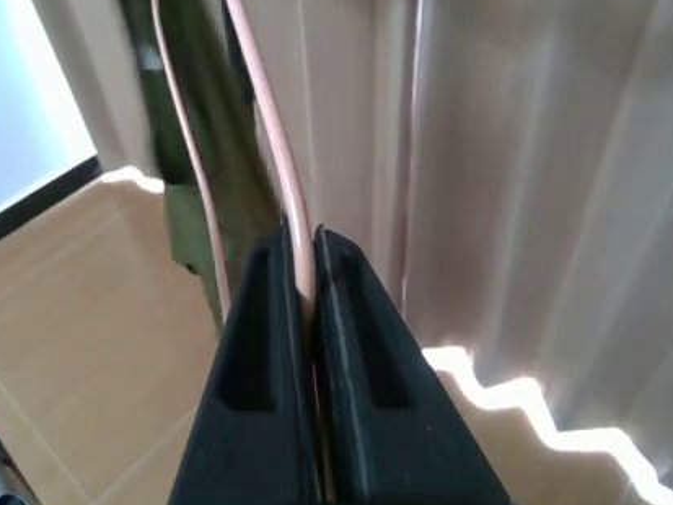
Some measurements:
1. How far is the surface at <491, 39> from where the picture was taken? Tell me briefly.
Somewhere near 72.4 cm.
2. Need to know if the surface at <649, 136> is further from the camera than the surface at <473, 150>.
no
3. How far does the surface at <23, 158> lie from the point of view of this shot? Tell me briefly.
Somewhere near 174.2 cm.
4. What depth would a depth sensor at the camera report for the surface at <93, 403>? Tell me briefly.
Looks like 128.8 cm.
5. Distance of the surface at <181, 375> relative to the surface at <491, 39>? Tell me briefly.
It's about 103.6 cm.
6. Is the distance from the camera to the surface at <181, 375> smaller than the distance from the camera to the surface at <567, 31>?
no
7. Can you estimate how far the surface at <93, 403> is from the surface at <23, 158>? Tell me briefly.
I get 98.3 cm.
